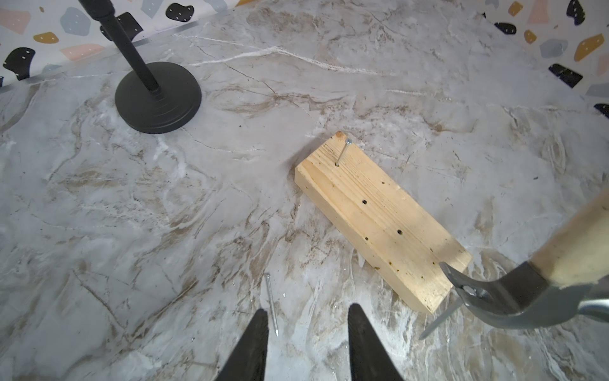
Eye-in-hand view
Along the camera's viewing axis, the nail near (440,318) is 22.7 cm out.
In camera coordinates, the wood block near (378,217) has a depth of 23.5 cm.
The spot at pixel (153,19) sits 36.9 cm from the camera.
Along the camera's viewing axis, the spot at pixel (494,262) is 26.7 cm out.
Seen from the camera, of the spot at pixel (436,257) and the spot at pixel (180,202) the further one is the spot at pixel (180,202).
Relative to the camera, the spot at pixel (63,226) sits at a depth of 25.0 cm.
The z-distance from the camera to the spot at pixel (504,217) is 28.8 cm.
